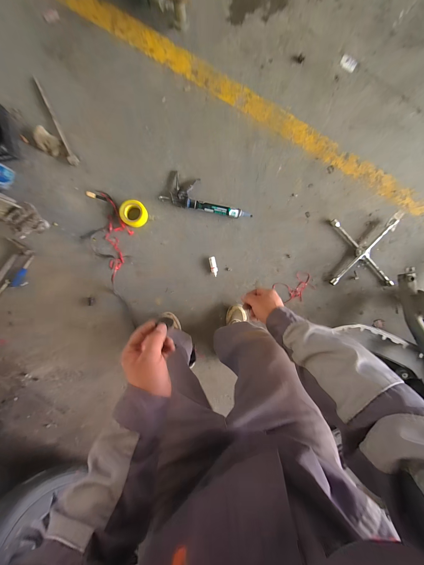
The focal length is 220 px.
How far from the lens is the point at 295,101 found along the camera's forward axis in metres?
1.06

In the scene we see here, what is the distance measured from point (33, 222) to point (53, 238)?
0.515 ft

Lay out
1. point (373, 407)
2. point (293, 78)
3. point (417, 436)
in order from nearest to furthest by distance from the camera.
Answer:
point (417, 436)
point (373, 407)
point (293, 78)

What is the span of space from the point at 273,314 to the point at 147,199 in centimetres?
84.3

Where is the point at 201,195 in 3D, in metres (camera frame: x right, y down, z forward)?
(-0.052, -0.414, 1.034)

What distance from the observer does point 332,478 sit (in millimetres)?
353

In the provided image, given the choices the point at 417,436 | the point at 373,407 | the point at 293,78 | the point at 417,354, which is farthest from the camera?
the point at 293,78

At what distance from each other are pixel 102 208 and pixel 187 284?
1.738ft

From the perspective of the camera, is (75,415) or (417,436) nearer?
(417,436)

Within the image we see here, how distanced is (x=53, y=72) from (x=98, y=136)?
36.5 cm

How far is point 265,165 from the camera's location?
41.81 inches

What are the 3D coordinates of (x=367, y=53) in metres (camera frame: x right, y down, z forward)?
(0.769, -1.136, 1.076)

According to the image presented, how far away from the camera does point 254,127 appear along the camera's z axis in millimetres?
1056

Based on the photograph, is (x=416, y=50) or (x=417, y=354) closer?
(x=417, y=354)

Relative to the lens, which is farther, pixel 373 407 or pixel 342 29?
pixel 342 29

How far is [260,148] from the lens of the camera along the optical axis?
1.06 m

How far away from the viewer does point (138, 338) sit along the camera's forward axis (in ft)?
1.13

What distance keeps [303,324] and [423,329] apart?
91.1 cm

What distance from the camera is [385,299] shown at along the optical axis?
1.08 metres

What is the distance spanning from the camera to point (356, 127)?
3.418 feet

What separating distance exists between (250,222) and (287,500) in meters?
0.99

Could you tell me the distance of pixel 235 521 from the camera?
0.744 feet

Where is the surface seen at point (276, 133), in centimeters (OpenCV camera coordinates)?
(31.5, -72.4, 105.7)
